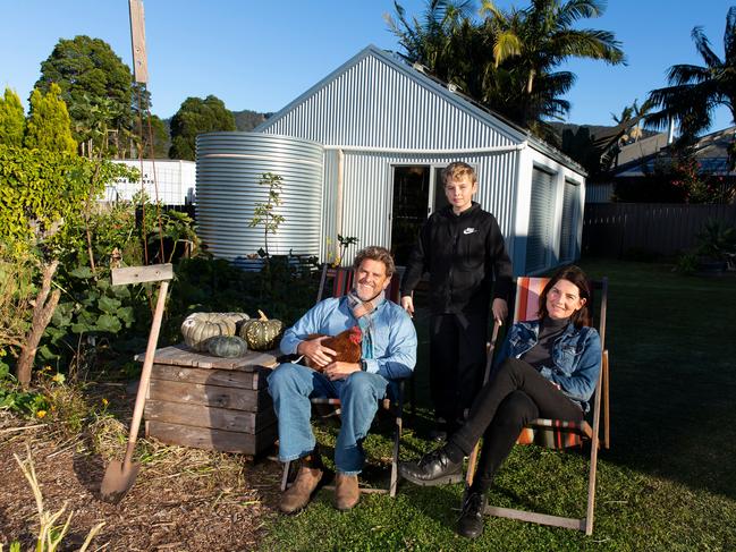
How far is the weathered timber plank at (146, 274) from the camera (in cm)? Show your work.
Opposite edges: (111, 278), (173, 272)
Physical size ≈ 33.0 cm
Apparent size = √((173 - 111)² + (278 - 272)²) = 62 px
Focal length ≈ 620 px
Depth = focal length × physical size / apparent size = 620 × 33.0 / 62 = 330.0 cm
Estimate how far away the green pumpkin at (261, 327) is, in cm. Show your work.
Opposite edges: (241, 324), (277, 343)
Physical size ≈ 26.1 cm
Apparent size = √((277 - 241)² + (343 - 324)²) = 41 px
Depth = focal length × physical size / apparent size = 620 × 26.1 / 41 = 394.7 cm
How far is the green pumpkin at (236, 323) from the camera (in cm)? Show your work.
Opposite edges: (222, 318), (249, 318)
Physical size ≈ 17.9 cm
Apparent size = 249 - 222 = 27 px
Depth = focal length × physical size / apparent size = 620 × 17.9 / 27 = 411.0 cm
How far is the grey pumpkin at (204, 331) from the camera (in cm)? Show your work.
Opposite edges: (180, 331), (235, 331)
Physical size ≈ 33.2 cm
Apparent size = 235 - 180 = 55 px
Depth = focal length × physical size / apparent size = 620 × 33.2 / 55 = 374.3 cm
